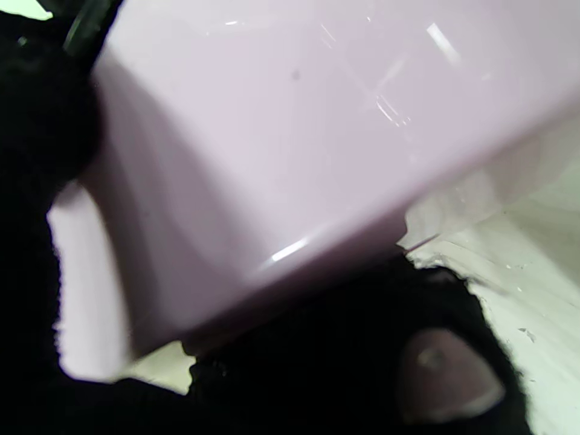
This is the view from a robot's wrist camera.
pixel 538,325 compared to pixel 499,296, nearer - Pixel 538,325.
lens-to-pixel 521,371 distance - 8.9 inches.
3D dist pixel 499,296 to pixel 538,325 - 1.4 inches.
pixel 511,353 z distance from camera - 9.2 inches.
